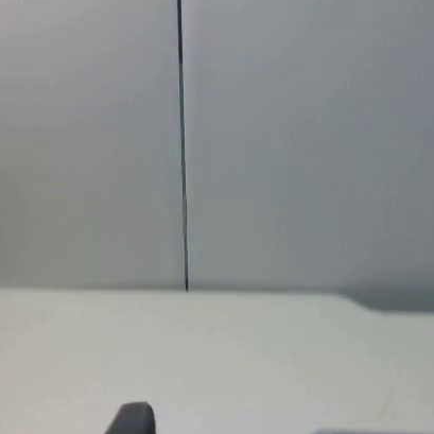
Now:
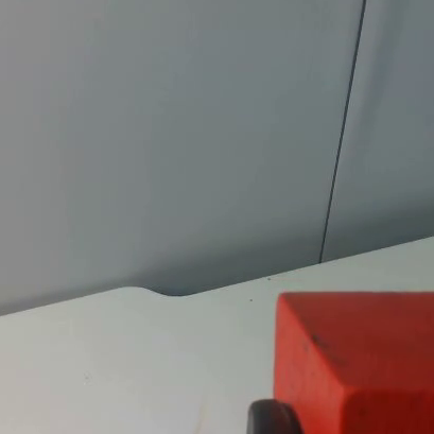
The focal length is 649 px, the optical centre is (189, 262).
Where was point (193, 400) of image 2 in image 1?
[384, 384]
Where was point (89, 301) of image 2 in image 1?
[303, 298]
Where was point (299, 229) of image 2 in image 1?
out of view
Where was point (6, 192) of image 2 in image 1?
[275, 188]
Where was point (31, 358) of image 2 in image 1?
[252, 325]
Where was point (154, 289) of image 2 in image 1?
[354, 305]
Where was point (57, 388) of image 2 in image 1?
[272, 350]
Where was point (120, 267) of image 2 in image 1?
[334, 277]
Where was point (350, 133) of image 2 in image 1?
out of view
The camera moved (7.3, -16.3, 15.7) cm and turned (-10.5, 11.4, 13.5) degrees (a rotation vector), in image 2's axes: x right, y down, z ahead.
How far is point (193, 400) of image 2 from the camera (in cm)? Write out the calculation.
Match in image 1: (384, 384)
Lens distortion: small
With the camera's turn undone = (384, 384) rotated by (10.5, -11.4, -13.5) degrees = (257, 230)
Disparity in y = 230 - 400 = -170 px
Pixels from centre = 230 - 262 = -32 px
Depth = (focal length * move down - pixels from centre * move ahead) / disparity = (649 * (-16.3) - (-32) * 15.7) / (-170) = (-10578.7 - (-502.4)) / (-170) = -10076.3 / (-170) = 59.3 cm
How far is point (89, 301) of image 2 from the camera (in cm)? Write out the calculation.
Match in image 1: (303, 298)
Lens distortion: small
With the camera's turn undone = (303, 298) rotated by (10.5, -11.4, -13.5) degrees = (165, 167)
Disparity in y = 167 - 301 = -134 px
Pixels from centre = 167 - 262 = -95 px
Depth = (focal length * move down - pixels from centre * move ahead) / disparity = (649 * (-16.3) - (-95) * 15.7) / (-134) = (-10578.7 - (-1491.5)) / (-134) = -9087.2 / (-134) = 67.8 cm
